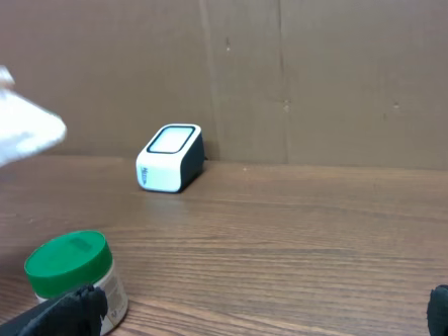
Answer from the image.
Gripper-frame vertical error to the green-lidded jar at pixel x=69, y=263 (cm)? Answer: It's 10.9 centimetres down.
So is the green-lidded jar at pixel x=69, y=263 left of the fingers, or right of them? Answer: I'd say left.
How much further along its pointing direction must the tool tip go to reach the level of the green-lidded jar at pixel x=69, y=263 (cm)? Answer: Still 15.1 centimetres.
